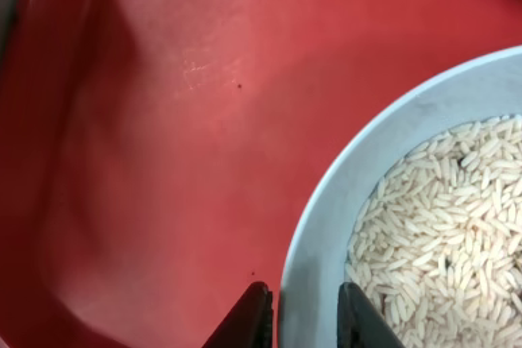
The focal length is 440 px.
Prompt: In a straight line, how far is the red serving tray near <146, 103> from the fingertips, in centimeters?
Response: 9.5

